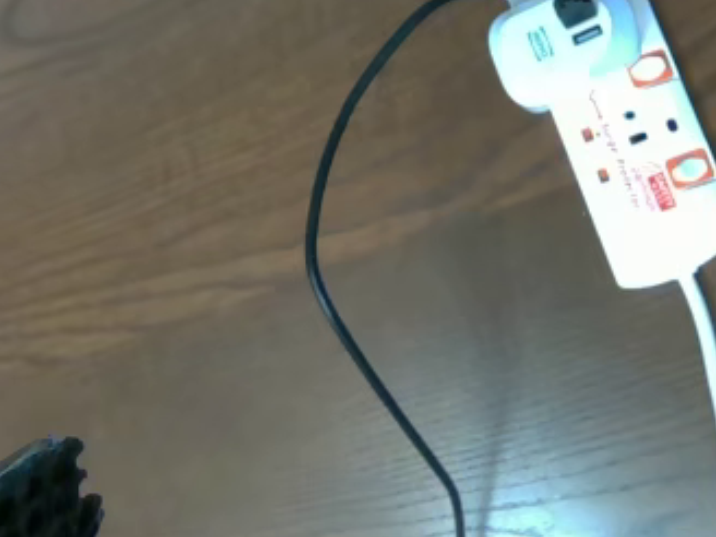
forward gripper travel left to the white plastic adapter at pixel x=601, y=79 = 26.4 centimetres
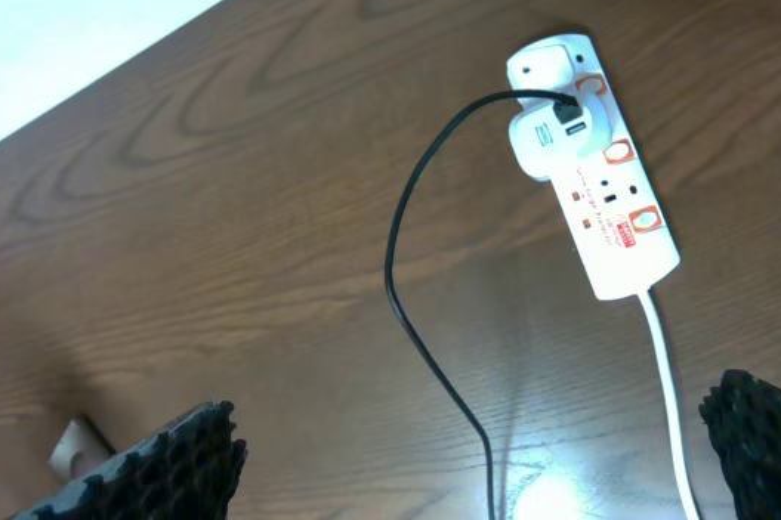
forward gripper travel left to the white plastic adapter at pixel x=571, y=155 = 25.9 centimetres
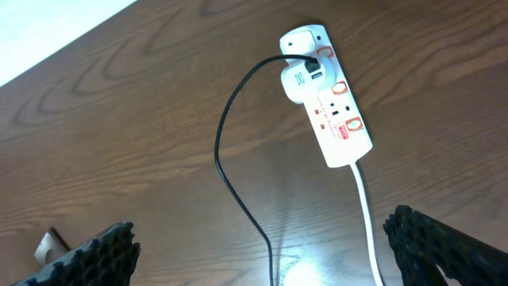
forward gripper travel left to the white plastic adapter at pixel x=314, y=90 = 26.0 centimetres
